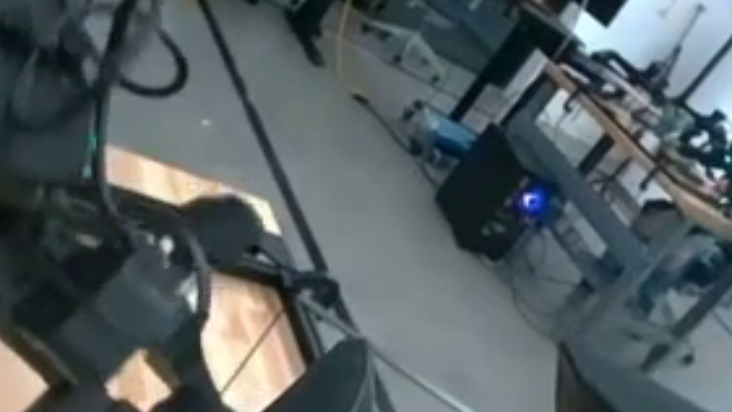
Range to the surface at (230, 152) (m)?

3.573 m

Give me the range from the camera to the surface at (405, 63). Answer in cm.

589.9 cm

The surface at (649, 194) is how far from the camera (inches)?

150.0 in

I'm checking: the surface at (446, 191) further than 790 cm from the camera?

no

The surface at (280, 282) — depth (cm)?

94.5 cm

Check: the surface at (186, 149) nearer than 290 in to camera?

yes

